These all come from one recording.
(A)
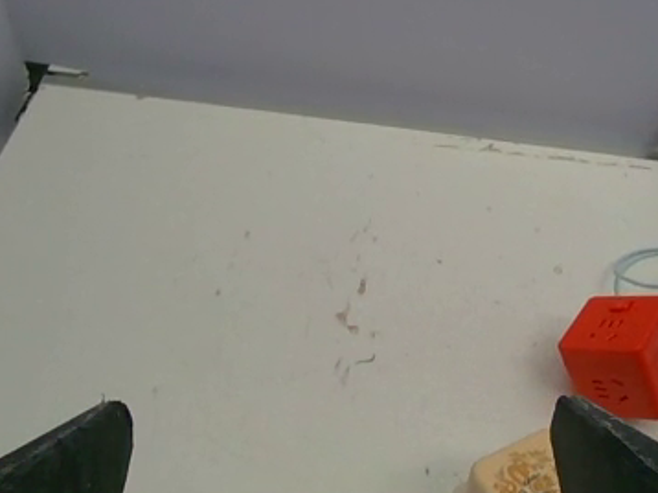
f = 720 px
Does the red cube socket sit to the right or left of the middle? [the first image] right
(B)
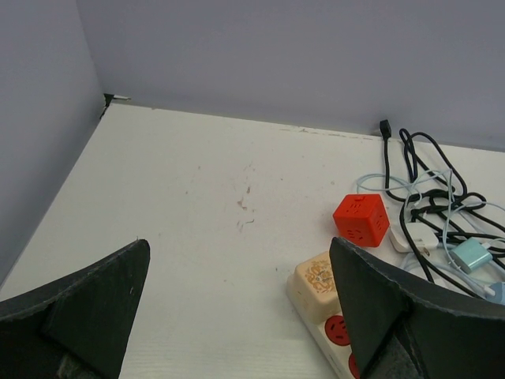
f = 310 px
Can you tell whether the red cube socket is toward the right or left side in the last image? right
